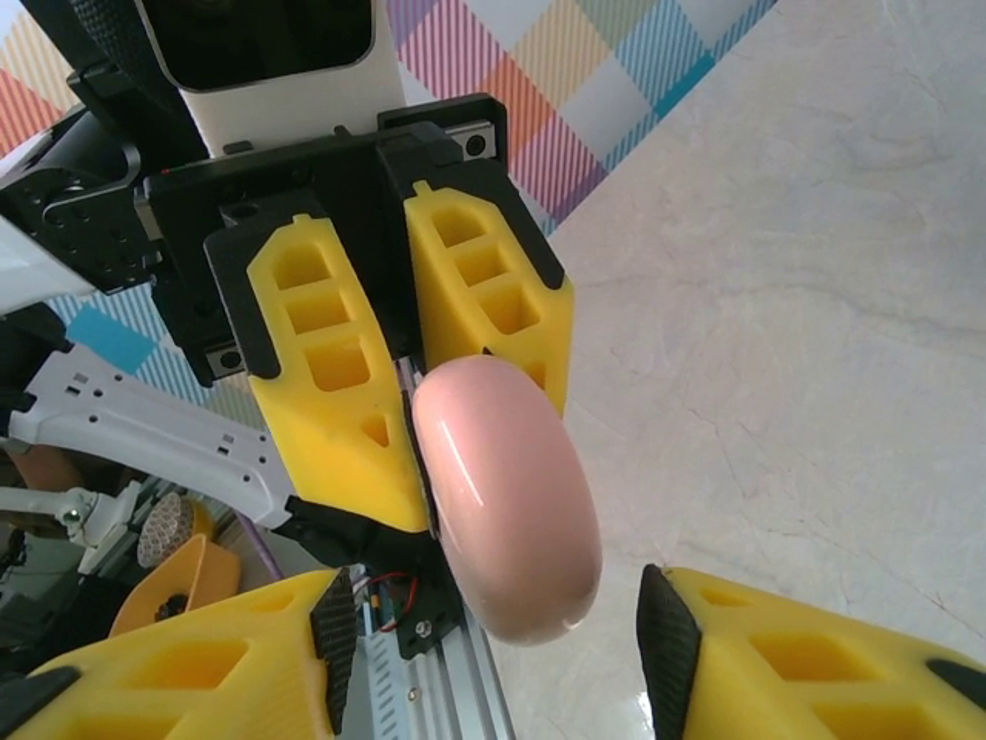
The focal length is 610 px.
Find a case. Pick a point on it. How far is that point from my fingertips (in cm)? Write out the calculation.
Where the fingertips would meet: pixel (495, 600), depth: about 9.3 cm
Case: pixel (509, 494), depth: about 8.6 cm
Forward = object depth - fingertip depth = 8.6 - 9.3 = -0.7 cm
Right of the fingertips: about 0.2 cm
Down from the fingertips: about -1.8 cm
Straight-line distance = sqrt(forward^2 + right^2 + down^2) = sqrt((-0.7)^2 + 0.2^2 + (-1.8)^2) = 1.9 cm
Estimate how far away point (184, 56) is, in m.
0.12
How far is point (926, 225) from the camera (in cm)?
38.6
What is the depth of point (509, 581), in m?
0.09
